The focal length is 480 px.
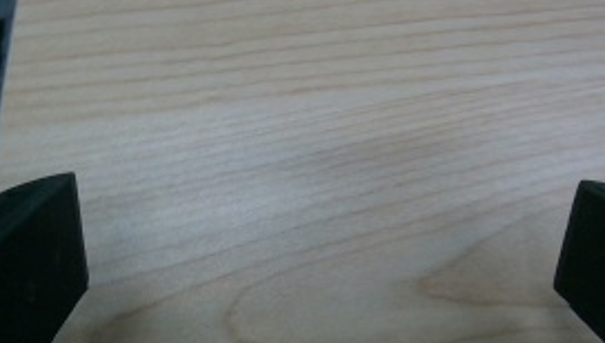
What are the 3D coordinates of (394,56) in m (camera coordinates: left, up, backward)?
(-0.026, 0.032, -0.139)

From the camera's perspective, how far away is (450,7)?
14.8 cm

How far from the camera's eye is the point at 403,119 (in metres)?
0.129

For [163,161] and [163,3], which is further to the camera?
[163,3]

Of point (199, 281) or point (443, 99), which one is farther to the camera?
point (443, 99)

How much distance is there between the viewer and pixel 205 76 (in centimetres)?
13.5

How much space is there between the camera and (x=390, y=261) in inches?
4.40

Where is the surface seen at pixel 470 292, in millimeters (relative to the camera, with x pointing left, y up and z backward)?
(-37, -27, -109)

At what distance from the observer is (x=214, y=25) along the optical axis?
14.4cm

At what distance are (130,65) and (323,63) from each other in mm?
55

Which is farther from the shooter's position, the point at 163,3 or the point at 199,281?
the point at 163,3

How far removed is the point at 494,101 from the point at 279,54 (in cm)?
6.0

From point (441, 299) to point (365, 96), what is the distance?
56 mm

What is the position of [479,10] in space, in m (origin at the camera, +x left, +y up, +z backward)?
(-0.053, 0.048, -0.147)

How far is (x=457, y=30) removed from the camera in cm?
14.4

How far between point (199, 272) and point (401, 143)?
6.0 centimetres

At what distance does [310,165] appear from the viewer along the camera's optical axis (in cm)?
12.3

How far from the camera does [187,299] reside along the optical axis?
107 millimetres

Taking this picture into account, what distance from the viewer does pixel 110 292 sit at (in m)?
0.107

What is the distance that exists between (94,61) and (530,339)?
0.132 m

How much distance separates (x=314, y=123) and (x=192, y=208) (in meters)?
0.039
